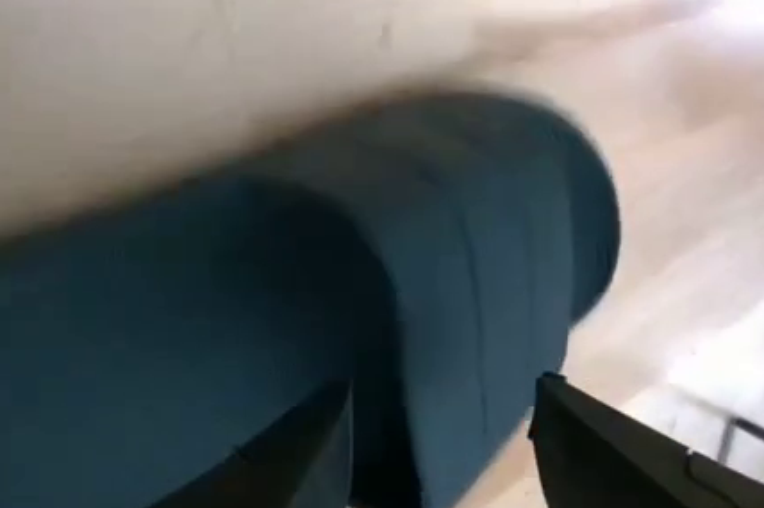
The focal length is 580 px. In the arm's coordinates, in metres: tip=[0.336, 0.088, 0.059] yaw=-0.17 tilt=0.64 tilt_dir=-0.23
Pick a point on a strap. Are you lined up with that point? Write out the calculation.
Strap: pixel (472, 282)
Spot straight below the gripper: (380, 362)
Offset right in the image ≈ 0.026 m
Offset up in the image ≈ 0.013 m
Image right, in the arm's axes = (cos(yaw), sin(yaw)) = (cos(-0.17), sin(-0.17)) = (0.986, -0.169)
Image up, in the arm's axes = (-sin(yaw), cos(yaw)) = (0.169, 0.986)
Move = offset right · image right + offset up · image up = 0.026 · (0.986, -0.169) + 0.013 · (0.169, 0.986) = (0.028, 0.008) m
Goal = tip + move = (0.336, 0.088) + (0.028, 0.008) = (0.364, 0.096) m
Distance to move = √(0.028² + 0.008²) = 0.029 m
Lined up (within 0.02 m)? 0.029 ≥ 0.02, so no
